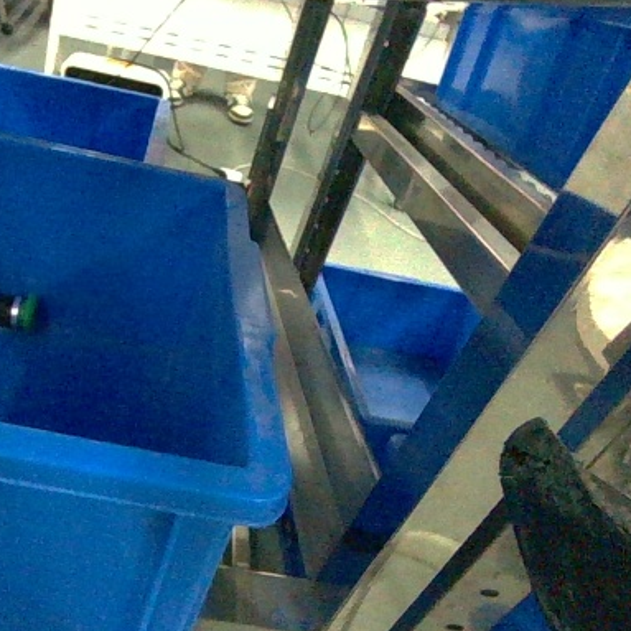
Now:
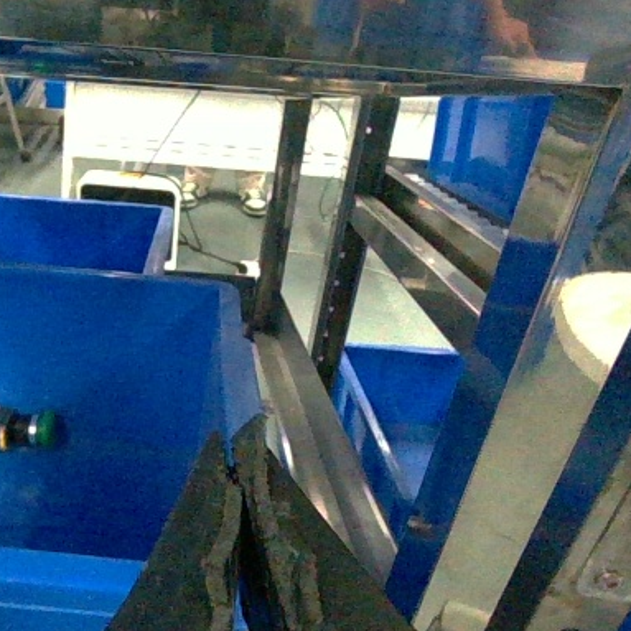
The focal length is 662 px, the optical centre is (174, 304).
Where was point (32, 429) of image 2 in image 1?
[14, 310]
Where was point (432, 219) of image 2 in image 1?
[438, 147]
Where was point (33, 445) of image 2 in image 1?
[14, 327]
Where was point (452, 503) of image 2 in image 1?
[457, 423]
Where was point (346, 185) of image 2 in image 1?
[352, 101]
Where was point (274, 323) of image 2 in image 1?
[258, 234]
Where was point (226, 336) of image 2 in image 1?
[233, 238]
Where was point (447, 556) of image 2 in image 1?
[442, 473]
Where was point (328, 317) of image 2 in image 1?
[312, 233]
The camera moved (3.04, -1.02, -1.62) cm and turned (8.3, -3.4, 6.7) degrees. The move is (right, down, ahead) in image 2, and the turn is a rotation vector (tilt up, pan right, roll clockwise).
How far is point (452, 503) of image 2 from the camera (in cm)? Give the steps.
Same point in image 1: (457, 423)
Lens distortion: small
Corrected for the turn = (457, 423) rotated by (-8.3, 3.4, -6.7) degrees = (534, 491)
Shift in x = 534 - 452 = 82 px
Pixels from centre = 534 - 174 = 360 px
Depth = (focal length · move right - pixels from centre · move ahead) / shift = (662 · 3.04 - 360 · (-1.62)) / 82 = (2012.48 - (-583.2)) / 82 = 2595.68 / 82 = 31.7 cm
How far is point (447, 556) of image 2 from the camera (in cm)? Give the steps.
Same point in image 1: (442, 473)
Lens distortion: small
Corrected for the turn = (442, 473) rotated by (-8.3, 3.4, -6.7) degrees = (528, 548)
Shift in x = 528 - 447 = 81 px
Pixels from centre = 528 - 174 = 354 px
Depth = (focal length · move right - pixels from centre · move ahead) / shift = (662 · 3.04 - 354 · (-1.62)) / 81 = (2012.48 - (-573.48)) / 81 = 2585.96 / 81 = 31.9 cm
